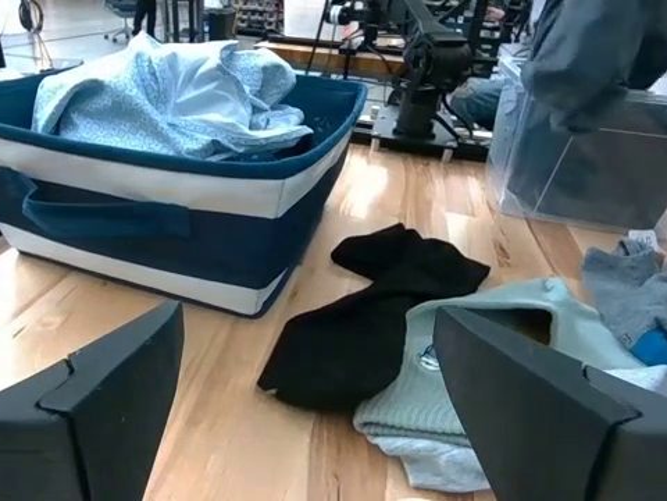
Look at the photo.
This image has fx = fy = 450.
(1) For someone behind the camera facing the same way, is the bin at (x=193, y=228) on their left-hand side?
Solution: yes
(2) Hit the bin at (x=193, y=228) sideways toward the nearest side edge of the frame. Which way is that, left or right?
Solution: left
